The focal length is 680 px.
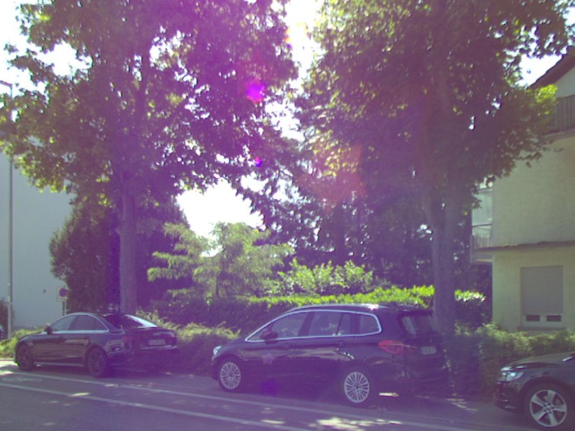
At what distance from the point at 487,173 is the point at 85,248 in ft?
55.9

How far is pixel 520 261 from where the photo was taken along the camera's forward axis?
20.4 m

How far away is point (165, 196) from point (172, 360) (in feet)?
19.8

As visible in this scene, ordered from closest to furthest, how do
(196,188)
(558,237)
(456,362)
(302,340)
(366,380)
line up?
(366,380), (302,340), (456,362), (558,237), (196,188)

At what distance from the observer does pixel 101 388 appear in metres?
13.0

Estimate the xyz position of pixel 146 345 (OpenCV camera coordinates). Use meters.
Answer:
(-3.07, 2.73, 14.54)

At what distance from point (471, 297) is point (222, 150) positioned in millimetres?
8223

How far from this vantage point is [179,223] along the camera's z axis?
2684 centimetres

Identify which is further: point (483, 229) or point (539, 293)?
point (483, 229)

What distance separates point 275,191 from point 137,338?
24.3 metres

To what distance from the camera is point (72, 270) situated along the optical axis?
26117mm

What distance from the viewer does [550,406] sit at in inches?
347

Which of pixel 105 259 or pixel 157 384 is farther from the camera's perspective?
pixel 105 259

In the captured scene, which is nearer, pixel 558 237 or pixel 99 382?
pixel 99 382

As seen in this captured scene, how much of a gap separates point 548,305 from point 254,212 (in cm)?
1964

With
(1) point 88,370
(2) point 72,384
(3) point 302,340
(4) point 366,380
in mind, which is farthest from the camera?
(1) point 88,370

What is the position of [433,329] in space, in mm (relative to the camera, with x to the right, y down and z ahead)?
(2403, 1832, 11265)

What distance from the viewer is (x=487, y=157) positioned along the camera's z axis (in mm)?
12474

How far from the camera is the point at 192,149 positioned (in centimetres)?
2267

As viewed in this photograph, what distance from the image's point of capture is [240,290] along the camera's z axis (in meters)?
24.0

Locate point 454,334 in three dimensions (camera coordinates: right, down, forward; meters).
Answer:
(3.17, 2.22, 13.06)

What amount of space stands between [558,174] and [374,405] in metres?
11.9

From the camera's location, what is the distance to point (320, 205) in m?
35.1
